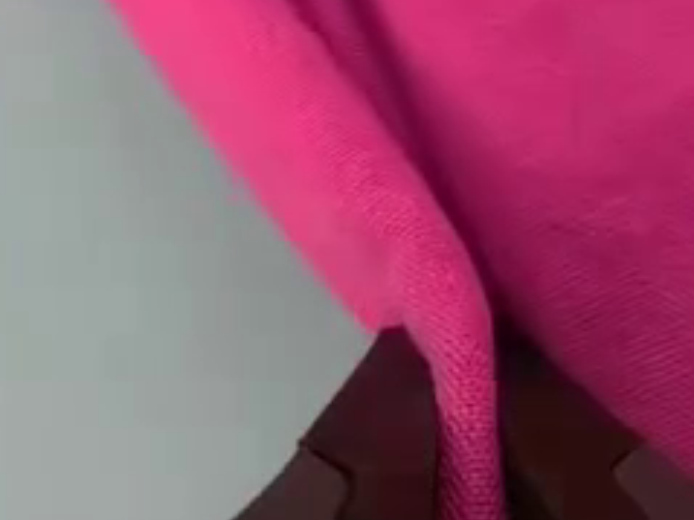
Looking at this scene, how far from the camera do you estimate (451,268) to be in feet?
0.33

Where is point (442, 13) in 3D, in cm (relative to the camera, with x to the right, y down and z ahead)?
(1.3, -3.4, 12.7)

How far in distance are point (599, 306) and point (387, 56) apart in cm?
4.5

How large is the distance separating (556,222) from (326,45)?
0.04 metres

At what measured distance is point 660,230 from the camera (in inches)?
4.42

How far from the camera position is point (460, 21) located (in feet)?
0.41

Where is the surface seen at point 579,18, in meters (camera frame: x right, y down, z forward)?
(0.030, -0.031, 0.120)

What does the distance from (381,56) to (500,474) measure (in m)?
0.07

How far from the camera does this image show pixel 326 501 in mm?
67

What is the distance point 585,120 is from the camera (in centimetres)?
11.8

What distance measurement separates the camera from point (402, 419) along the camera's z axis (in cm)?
8.1

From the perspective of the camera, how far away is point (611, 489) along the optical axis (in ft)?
0.22

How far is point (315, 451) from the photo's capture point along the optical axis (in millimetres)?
75

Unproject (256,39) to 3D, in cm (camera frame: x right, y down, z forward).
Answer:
(-1.2, -3.0, 12.6)

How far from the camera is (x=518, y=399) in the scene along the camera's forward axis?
0.09m
